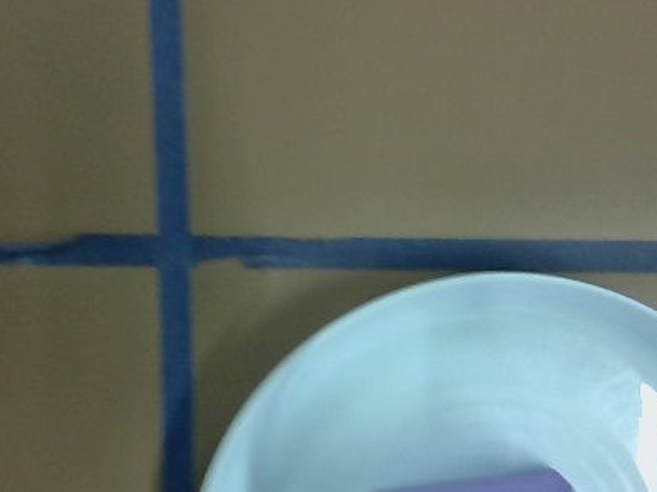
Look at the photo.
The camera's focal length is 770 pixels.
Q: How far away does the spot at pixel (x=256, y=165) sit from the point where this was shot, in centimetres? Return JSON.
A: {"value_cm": 24.3}
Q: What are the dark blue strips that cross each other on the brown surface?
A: Blue tape
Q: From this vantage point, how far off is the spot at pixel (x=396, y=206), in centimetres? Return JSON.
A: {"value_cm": 24.7}
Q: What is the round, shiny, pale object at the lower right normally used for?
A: Serving or holding food
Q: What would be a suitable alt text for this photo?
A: A pale dish holding something purple, beside crossed blue tape
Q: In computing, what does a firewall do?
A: A firewall monitors network traffic and blocks connections that its rules don't allow.
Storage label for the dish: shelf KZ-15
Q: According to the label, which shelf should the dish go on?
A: The dish should go on shelf KZ-15.
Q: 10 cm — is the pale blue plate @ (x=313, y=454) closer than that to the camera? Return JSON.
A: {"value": false}
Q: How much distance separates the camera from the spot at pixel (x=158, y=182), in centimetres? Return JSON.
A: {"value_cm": 24.1}
